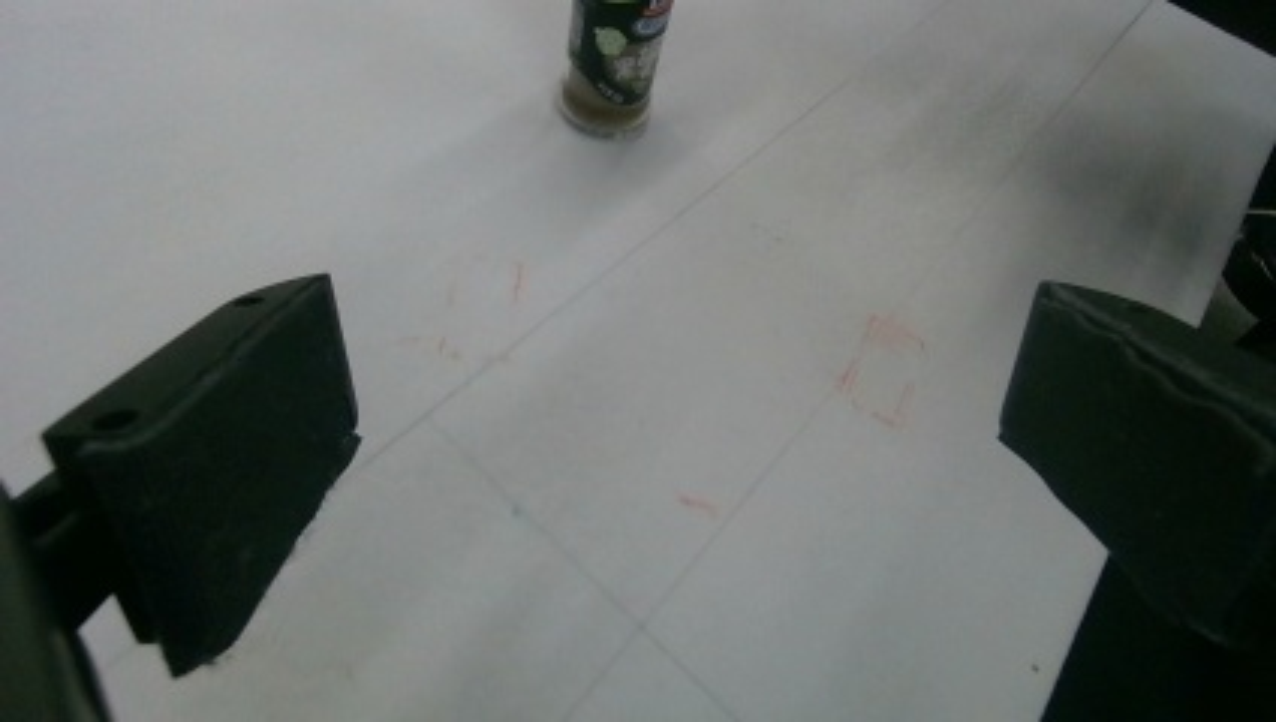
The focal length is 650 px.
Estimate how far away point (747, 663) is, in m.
0.186
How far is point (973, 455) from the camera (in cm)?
23.7
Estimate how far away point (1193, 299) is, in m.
0.304
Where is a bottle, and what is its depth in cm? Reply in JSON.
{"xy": [612, 28], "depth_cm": 23.7}
